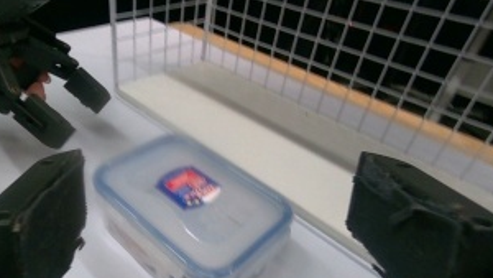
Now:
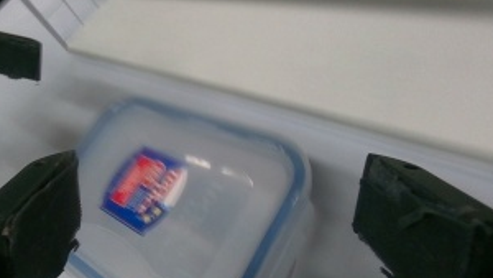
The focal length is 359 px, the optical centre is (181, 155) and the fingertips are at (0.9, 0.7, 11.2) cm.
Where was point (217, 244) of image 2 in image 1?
[232, 231]
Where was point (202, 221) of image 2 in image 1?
[225, 217]
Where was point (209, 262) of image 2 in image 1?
[225, 238]
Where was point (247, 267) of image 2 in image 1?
[247, 249]
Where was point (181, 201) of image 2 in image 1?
[214, 202]
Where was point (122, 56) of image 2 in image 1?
[165, 114]
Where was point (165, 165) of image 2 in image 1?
[206, 180]
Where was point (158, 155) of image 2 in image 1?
[202, 174]
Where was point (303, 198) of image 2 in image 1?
[287, 228]
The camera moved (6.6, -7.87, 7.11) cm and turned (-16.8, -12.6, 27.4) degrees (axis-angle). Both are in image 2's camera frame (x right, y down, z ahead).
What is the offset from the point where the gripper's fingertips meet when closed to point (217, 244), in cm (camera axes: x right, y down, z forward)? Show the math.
Match in image 1: (232, 231)
Lens distortion: small
Corrected for the turn = (232, 231) rotated by (16.8, 12.6, -27.4) degrees = (319, 76)
Shift in y = 76 - 244 = -168 px
Pixels from centre = 76 - 155 = -79 px
Depth = (focal length × move down - pixels from centre × move ahead) / shift = (359 × (-7.87) - (-79) × 7.11) / (-168) = (-2825.33 - (-561.69)) / (-168) = -2263.64 / (-168) = 13.5 cm
Right of the camera = (x - centre x) × depth / focal length = (217 - 181) × 13.5 / 359 = 1.4 cm
Down from the camera = (y - centre y) × depth / focal length = (244 - 155) × 13.5 / 359 = 3.3 cm
From the fingertips = (right, down, depth) - fingertips = (1.4, 3.3, 13.5) - (0.9, 0.7, 11.2) = (0.5, 2.6, 2.3) cm
Between the fingers? no
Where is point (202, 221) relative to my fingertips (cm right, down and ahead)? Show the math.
Match in image 1: (225, 217)
Lens distortion: small
Corrected for the turn = (225, 217) rotated by (16.8, 12.6, -27.4) degrees = (306, 66)
Shift in y = 66 - 221 = -155 px
Pixels from centre = 66 - 155 = -89 px
Depth = (focal length × move down - pixels from centre × move ahead) / shift = (359 × (-7.87) - (-89) × 7.11) / (-155) = (-2825.33 - (-632.79)) / (-155) = -2192.54 / (-155) = 14.1 cm
Right of the camera = (x - centre x) × depth / focal length = (202 - 181) × 14.1 / 359 = 0.8 cm
Down from the camera = (y - centre y) × depth / focal length = (221 - 155) × 14.1 / 359 = 2.6 cm
From the fingertips = (right, down, depth) - fingertips = (0.8, 2.6, 14.1) - (0.9, 0.7, 11.2) = (-0.1, 1.9, 2.9) cm
Between the fingers? no
